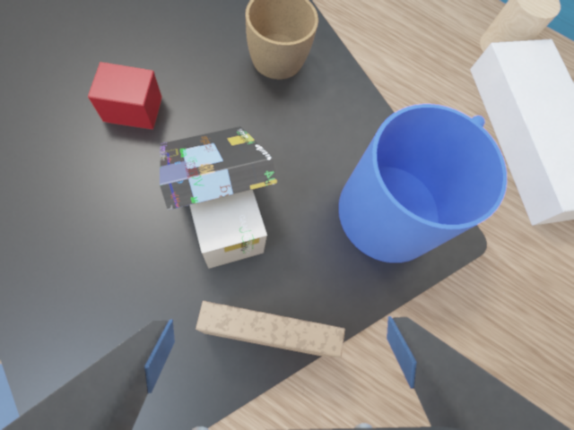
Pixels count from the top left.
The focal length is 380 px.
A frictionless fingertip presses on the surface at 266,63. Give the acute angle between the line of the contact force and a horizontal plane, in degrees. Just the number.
7
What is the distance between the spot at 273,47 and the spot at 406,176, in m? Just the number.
0.16
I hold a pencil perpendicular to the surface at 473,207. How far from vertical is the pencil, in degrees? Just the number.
90
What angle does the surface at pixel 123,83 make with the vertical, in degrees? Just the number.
90
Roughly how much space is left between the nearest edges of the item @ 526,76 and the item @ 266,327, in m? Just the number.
0.21
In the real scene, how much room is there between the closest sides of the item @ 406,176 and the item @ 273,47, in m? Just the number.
0.11
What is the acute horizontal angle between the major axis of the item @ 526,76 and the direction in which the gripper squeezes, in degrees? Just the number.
81
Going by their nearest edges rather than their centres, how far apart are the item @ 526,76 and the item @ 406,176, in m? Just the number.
0.06
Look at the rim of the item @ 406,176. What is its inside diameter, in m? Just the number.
0.08
